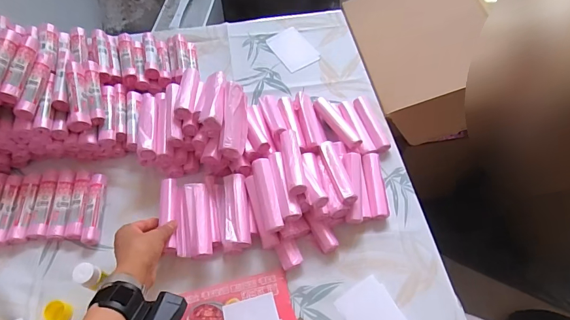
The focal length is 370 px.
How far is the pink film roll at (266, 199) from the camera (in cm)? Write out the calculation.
Opposite edges: (259, 158), (276, 231)
Real size ≈ 12.1 cm
Size in pixels = √((276 - 259)² + (231 - 158)²) = 75 px
Distance = focal length × real size / size in pixels = 370 × 12.1 / 75 = 59.7 cm
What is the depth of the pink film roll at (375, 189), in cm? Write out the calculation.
Opposite edges: (369, 153), (381, 217)
Real size ≈ 11.8 cm
Size in pixels = √((381 - 369)² + (217 - 153)²) = 65 px
Distance = focal length × real size / size in pixels = 370 × 11.8 / 65 = 67.2 cm
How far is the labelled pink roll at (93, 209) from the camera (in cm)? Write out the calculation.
Opposite edges: (99, 173), (89, 245)
Real size ≈ 12.2 cm
Size in pixels = √((99 - 89)² + (245 - 173)²) = 73 px
Distance = focal length × real size / size in pixels = 370 × 12.2 / 73 = 61.8 cm
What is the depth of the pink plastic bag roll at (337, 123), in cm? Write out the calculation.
Opposite edges: (315, 99), (358, 147)
Real size ≈ 11.9 cm
Size in pixels = √((358 - 315)² + (147 - 99)²) = 64 px
Distance = focal length × real size / size in pixels = 370 × 11.9 / 64 = 68.8 cm
